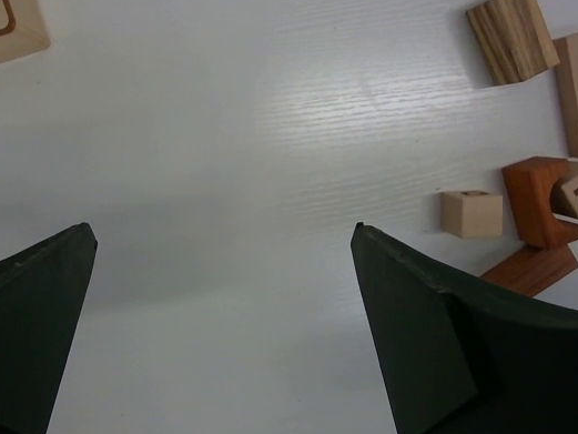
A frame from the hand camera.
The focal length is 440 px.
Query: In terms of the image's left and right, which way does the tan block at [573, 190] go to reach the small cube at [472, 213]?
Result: left
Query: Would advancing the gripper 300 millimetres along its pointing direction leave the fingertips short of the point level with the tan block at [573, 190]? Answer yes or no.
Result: no
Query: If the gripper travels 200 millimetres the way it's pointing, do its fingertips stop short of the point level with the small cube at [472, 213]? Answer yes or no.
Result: no
